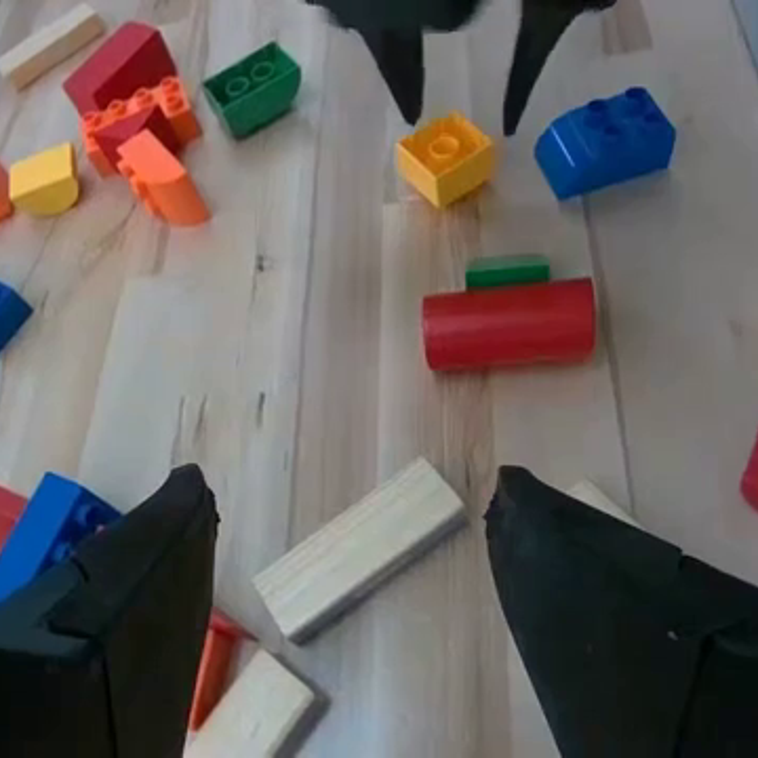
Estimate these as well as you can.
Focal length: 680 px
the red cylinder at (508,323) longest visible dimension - 62 mm.
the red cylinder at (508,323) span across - 30 mm.
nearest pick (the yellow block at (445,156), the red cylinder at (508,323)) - The red cylinder.
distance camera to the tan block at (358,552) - 234 mm.
